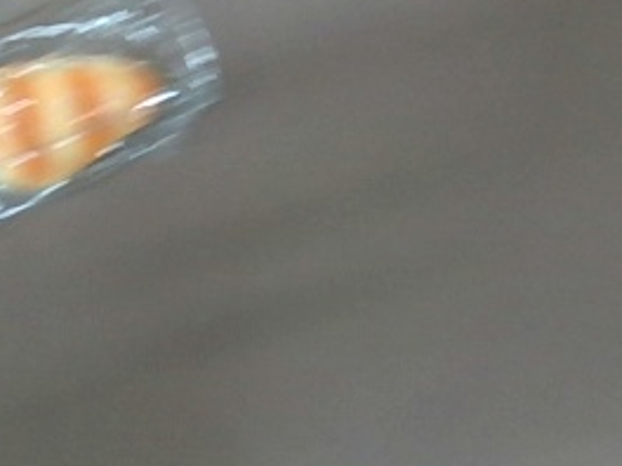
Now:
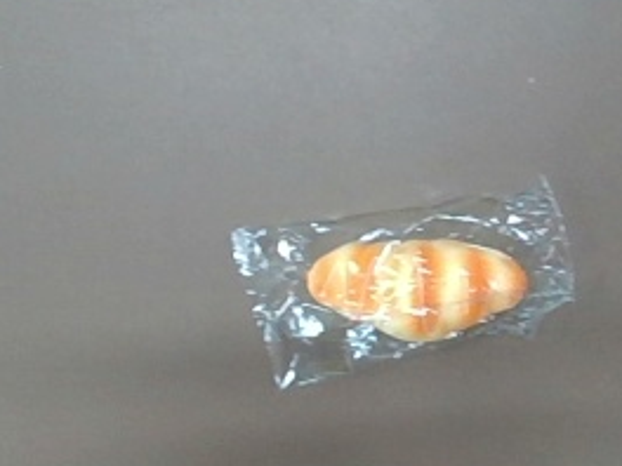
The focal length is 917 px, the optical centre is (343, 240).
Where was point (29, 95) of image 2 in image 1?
out of view
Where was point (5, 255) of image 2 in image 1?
out of view
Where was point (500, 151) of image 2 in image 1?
out of view
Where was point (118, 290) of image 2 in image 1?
out of view
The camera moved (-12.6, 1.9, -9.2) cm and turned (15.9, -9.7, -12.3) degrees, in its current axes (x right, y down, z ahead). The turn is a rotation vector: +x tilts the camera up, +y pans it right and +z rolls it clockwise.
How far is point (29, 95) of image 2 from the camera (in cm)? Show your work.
Same point in image 1: out of view, so can't triangulate
Depth by eye ≈ 57.6 cm
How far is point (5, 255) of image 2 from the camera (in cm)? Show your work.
Same point in image 1: out of view, so can't triangulate
Depth by eye ≈ 58.7 cm
